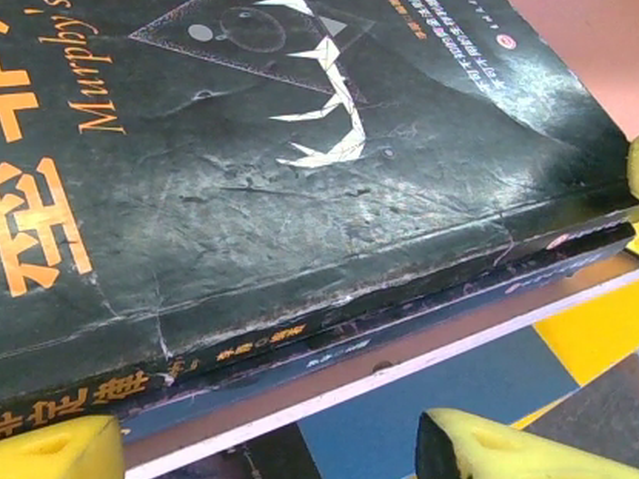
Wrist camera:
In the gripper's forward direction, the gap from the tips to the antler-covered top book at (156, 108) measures 1.9 inches.
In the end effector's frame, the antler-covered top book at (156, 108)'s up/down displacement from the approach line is 1.5 inches up.
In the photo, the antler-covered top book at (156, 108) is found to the left of the gripper.
